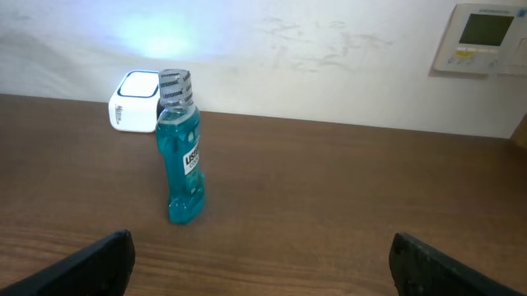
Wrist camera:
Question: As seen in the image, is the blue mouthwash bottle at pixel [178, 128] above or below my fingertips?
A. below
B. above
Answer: B

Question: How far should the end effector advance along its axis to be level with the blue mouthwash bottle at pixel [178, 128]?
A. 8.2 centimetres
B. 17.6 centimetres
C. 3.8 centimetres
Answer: B

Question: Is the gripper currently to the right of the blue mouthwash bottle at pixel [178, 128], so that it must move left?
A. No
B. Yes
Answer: B

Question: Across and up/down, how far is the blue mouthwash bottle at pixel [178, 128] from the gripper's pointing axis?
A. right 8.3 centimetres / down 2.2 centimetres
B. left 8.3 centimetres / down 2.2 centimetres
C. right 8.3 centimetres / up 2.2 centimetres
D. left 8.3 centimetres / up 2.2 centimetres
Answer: B

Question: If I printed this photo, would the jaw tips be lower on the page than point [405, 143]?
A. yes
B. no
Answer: A

